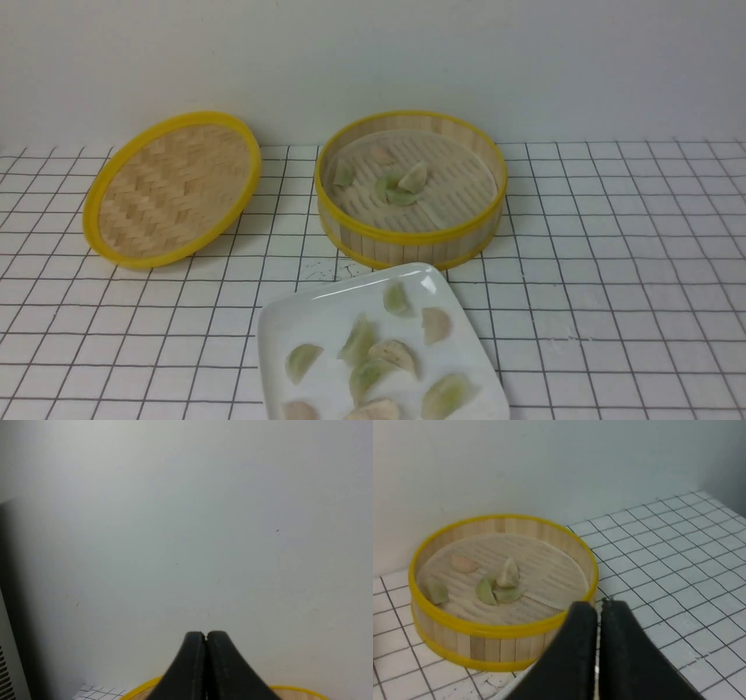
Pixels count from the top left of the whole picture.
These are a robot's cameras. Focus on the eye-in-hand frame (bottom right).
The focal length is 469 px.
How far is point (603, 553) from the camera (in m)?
0.83
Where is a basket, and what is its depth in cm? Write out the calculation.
Pixel: (489, 642)
Edge pixels: (410, 593), (595, 593)
Size in the image = 595 - 410 = 185 px
True size ≈ 23.1 cm
Depth = focal length × true size / size in the image = 469 × 23.1 / 185 = 58.6 cm
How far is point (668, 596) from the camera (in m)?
0.74
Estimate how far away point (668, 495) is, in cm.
100.4
